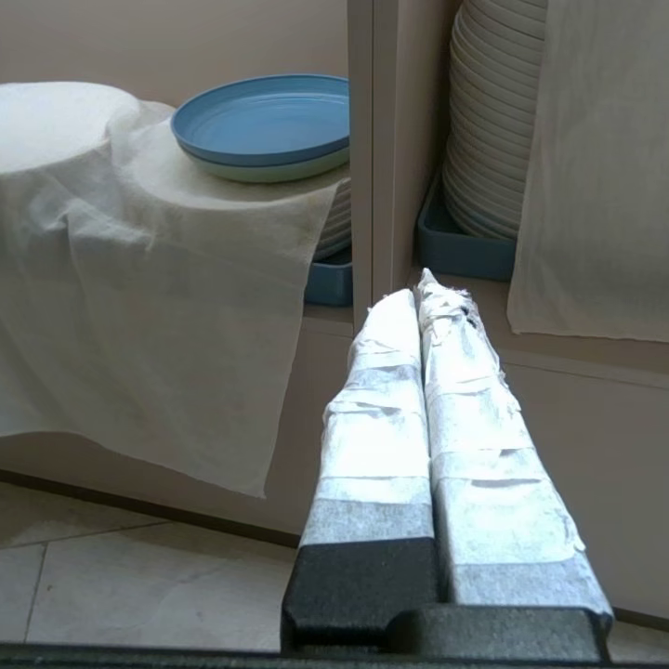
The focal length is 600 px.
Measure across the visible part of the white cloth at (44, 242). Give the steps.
Real size ≈ 38.9 cm
Edges: (12, 433), (71, 83)
Size in the image = √((71 − 12)² + (433 − 83)²) = 355 px
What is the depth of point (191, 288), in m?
0.502
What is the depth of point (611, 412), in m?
0.477
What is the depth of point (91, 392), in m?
0.581
